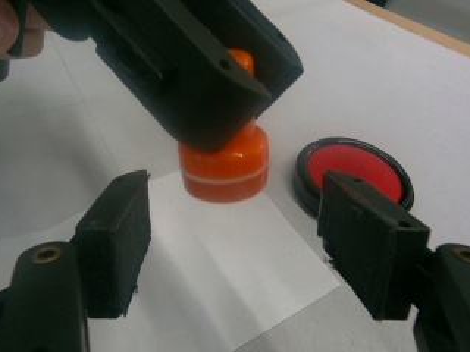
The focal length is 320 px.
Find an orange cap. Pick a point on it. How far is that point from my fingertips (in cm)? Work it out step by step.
Where the fingertips would meet: at (231, 200), depth ≈ 11.2 cm
Orange cap: at (225, 173), depth ≈ 8.2 cm
Forward = object depth − fingertip depth = 8.2 − 11.2 = -3.0 cm
Right of the fingertips ≈ -0.4 cm
Down from the fingertips ≈ -0.9 cm
Distance = √(forward² + right² + down²) = √((-3.0)² + (-0.4)² + (-0.9)²) = 3.2 cm
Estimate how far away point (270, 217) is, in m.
0.180
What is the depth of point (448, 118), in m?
0.257
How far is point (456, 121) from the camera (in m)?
0.256
